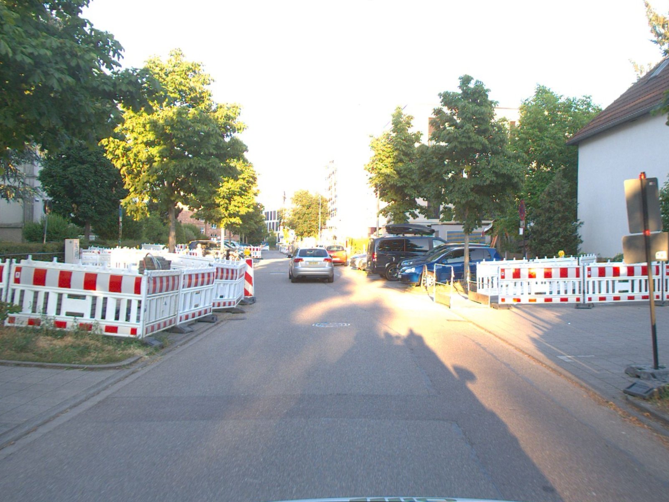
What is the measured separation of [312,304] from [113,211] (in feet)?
91.5

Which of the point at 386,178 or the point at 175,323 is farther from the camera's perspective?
the point at 386,178

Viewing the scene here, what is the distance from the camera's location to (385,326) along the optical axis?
1340 cm

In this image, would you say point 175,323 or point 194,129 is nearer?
point 175,323

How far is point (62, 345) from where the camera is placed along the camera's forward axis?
31.4 feet

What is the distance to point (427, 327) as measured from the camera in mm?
13269

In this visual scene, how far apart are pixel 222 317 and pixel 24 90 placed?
6.96 meters

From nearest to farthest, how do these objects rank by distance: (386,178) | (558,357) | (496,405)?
(496,405) < (558,357) < (386,178)

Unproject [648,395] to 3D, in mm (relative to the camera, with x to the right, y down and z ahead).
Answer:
(3198, 1403, 6749)

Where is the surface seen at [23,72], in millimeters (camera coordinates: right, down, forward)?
(-3770, -2059, 8379)

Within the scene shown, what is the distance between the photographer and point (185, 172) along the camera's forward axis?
20678 mm

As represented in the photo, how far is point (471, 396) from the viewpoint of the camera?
713cm

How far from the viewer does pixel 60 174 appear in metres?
40.0

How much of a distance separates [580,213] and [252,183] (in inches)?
920

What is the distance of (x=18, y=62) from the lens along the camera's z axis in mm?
7923

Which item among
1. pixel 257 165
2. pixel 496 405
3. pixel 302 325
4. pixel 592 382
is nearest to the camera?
pixel 496 405

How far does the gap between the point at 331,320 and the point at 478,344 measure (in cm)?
408

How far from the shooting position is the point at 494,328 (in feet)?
44.1

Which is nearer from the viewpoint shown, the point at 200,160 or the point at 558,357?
the point at 558,357

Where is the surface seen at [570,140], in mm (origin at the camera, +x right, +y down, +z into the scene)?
(10677, -4751, 29978)

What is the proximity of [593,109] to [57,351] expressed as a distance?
2871 cm

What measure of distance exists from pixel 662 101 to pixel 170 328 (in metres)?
8.73

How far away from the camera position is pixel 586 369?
871 centimetres
